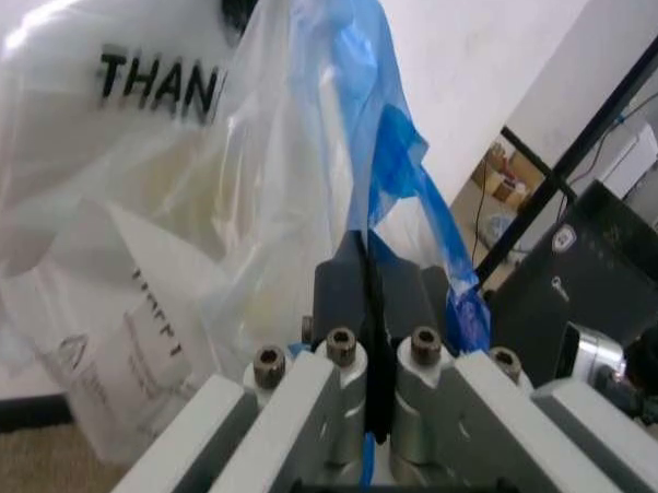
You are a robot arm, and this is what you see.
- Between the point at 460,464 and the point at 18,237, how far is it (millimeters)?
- 362 millimeters
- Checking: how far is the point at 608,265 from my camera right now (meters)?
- 0.624 meters
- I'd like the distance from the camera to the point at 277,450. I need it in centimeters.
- 6.1 centimeters
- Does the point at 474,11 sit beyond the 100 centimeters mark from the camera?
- no
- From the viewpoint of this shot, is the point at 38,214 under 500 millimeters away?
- yes
